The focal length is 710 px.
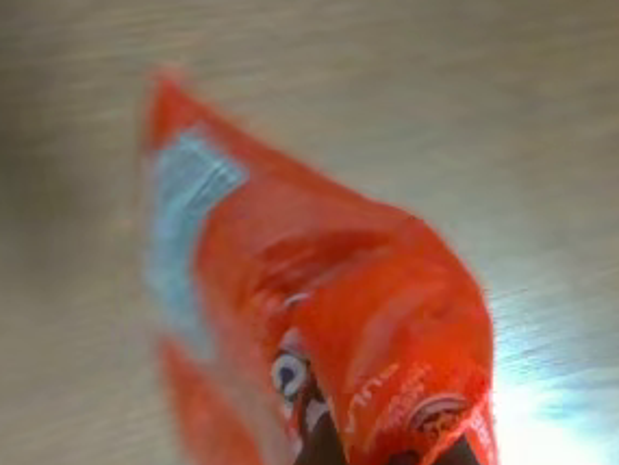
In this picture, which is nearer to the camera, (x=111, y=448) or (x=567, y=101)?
(x=111, y=448)

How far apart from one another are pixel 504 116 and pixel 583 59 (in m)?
0.050

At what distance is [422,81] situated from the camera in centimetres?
29.2

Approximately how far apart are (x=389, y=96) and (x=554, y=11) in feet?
0.299

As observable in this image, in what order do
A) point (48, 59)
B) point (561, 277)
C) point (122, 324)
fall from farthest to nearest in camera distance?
point (561, 277) → point (122, 324) → point (48, 59)

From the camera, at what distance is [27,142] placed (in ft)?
0.831

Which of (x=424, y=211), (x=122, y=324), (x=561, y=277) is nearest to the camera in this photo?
(x=122, y=324)

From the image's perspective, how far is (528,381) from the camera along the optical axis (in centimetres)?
33.0

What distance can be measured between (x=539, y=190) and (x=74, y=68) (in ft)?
0.663

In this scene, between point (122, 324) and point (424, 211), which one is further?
point (424, 211)

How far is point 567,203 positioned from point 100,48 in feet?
0.699

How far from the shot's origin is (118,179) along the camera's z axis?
10.38 inches

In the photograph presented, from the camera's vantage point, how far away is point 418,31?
0.946 feet

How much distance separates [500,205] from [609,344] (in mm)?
98

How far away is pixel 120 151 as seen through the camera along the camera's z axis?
0.262m

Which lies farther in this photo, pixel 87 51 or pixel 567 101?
pixel 567 101

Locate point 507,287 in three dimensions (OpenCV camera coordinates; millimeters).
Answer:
(91, 25, 318)

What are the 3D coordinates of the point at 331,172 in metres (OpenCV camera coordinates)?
(0.010, -0.024, 0.286)

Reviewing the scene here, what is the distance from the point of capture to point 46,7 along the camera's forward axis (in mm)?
249

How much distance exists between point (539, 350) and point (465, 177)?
94mm

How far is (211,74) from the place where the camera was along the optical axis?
0.267 m

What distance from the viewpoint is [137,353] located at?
0.275 meters

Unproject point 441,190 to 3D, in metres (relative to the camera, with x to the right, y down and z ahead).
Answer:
(0.058, -0.018, 0.302)
